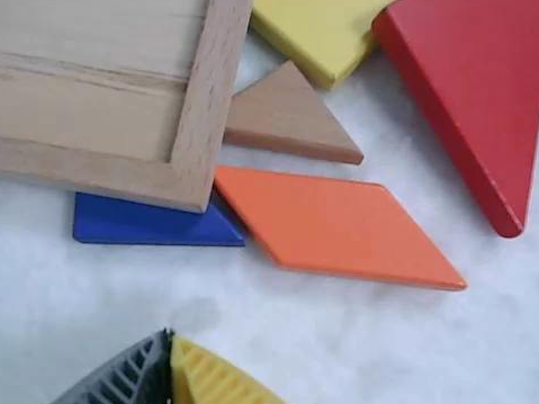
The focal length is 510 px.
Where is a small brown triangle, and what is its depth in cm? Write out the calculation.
Location: (279, 115)
Endpoints: (292, 153), (305, 79)
Span in the image = sqrt((305 - 292)**2 + (153 - 79)**2) = 75 px
Actual span ~ 2.0 cm
Depth = focal length * actual span / span in the image = 510 * 2.0 / 75 = 13.6 cm
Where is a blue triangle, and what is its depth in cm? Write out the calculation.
Location: (106, 220)
Endpoints: (75, 217), (234, 226)
Span in the image = sqrt((234 - 75)**2 + (226 - 217)**2) = 159 px
Actual span ~ 4.3 cm
Depth = focal length * actual span / span in the image = 510 * 4.3 / 159 = 13.8 cm
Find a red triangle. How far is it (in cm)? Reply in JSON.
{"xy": [468, 51], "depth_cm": 13.0}
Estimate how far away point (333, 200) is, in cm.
13.3
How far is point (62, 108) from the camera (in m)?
0.141
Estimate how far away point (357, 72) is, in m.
0.145
